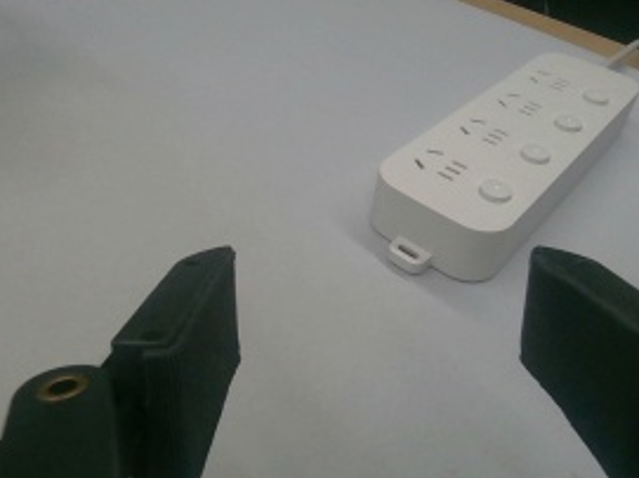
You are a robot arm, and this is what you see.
[INFO] depth of the surface at (550, 85): 12 inches
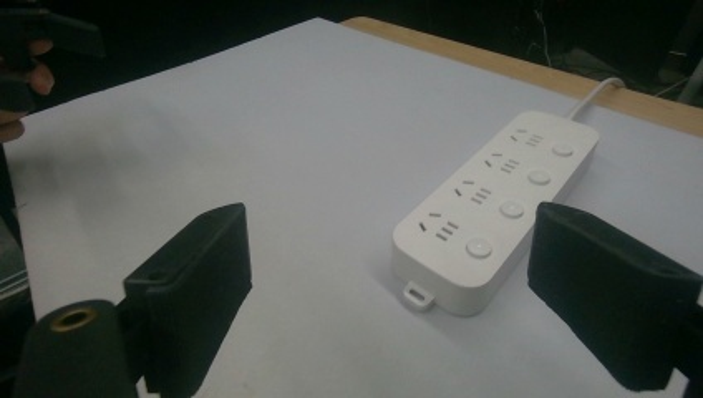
[INFO] depth of the surface at (655, 373): 3 inches
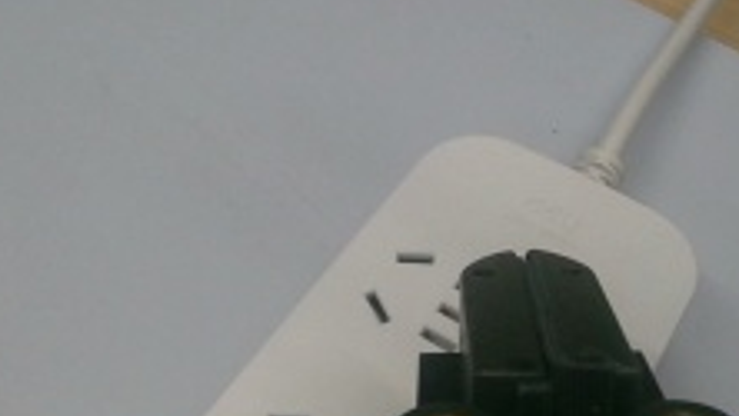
[INFO] depth of the surface at (414, 371): 5 inches
